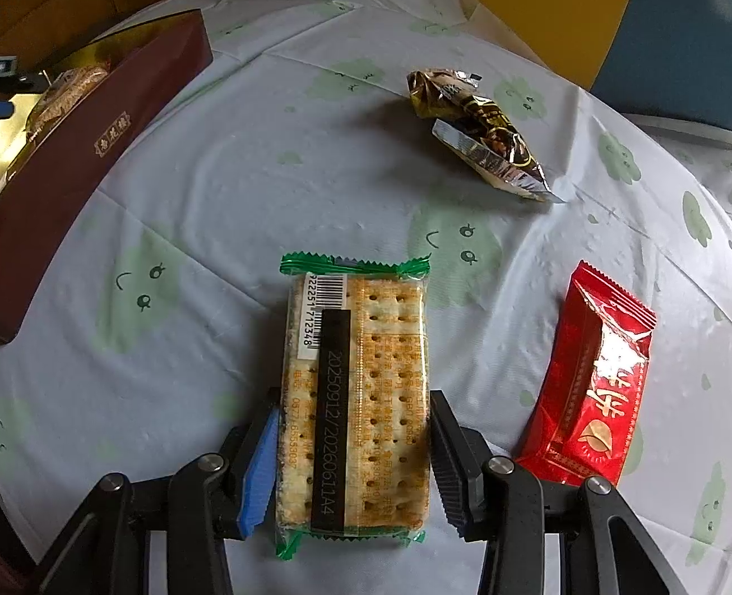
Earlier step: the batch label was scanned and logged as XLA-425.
1. From the gold-brown foil packet at pixel [480, 128], how far is the red snack packet at pixel [597, 381]?
About 128 mm.
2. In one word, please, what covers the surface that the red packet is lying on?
Tablecloth
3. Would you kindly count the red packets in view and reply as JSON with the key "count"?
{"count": 1}
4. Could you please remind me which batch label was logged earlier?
XLA-425
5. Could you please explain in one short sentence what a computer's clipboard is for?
It temporarily holds copied or cut content so that it can be pasted elsewhere.
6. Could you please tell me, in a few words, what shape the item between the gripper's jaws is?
A flat rectangle
